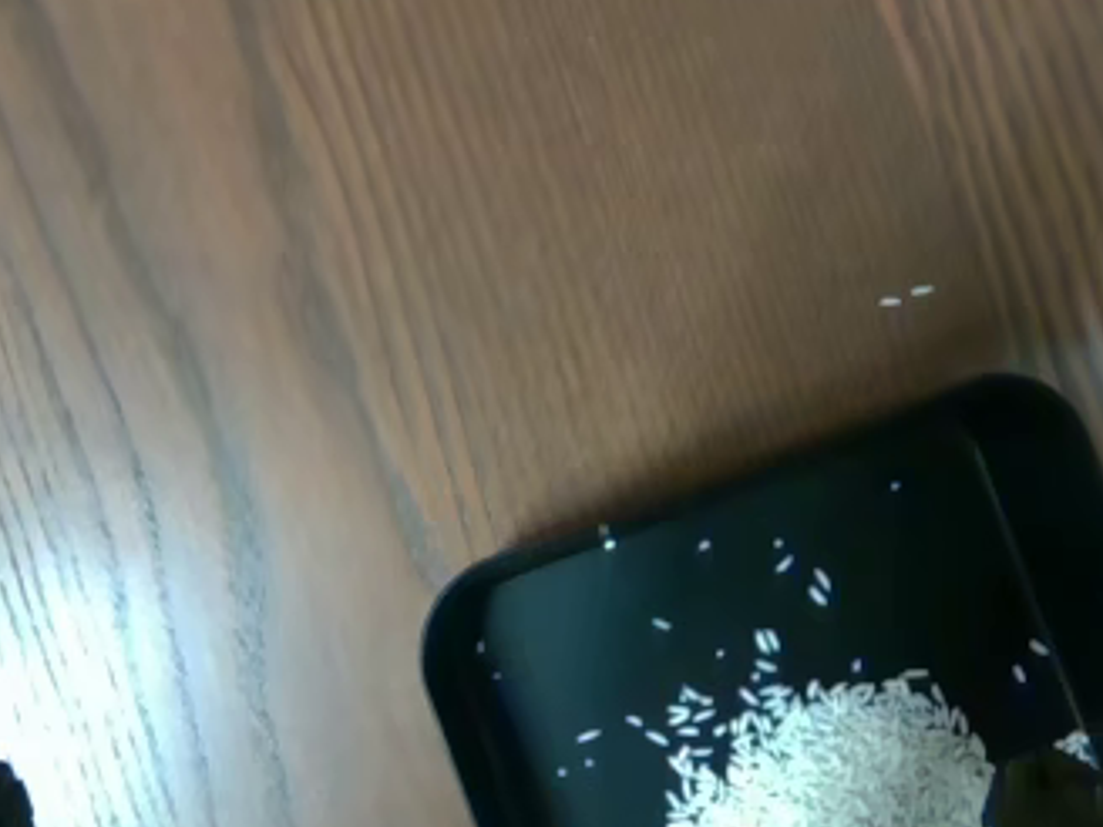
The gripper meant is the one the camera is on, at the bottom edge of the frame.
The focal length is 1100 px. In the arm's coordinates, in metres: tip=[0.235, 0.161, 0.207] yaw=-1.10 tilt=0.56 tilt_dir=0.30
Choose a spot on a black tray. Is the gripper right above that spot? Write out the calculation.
Black tray: pixel (949, 512)
Spot straight below the gripper: (422, 621)
Error right in the image ≈ 0.154 m
Error up in the image ≈ 0.032 m
Image right, in the arm's axes = (cos(yaw), sin(yaw)) = (cos(-1.10), sin(-1.10)) = (0.454, -0.891)
Image up, in the arm's axes = (-sin(yaw), cos(yaw)) = (0.891, 0.454)
Move = error right × image right + error up × image up = 0.154 × (0.454, -0.891) + 0.032 × (0.891, 0.454) = (0.098, -0.123) m
Goal = tip + move = (0.235, 0.161) + (0.098, -0.123) = (0.333, 0.038) m
Distance to move = √(0.098² + (-0.123)²) = 0.157 m
Lined up (within 0.02 m)? 0.157 ≥ 0.02, so no
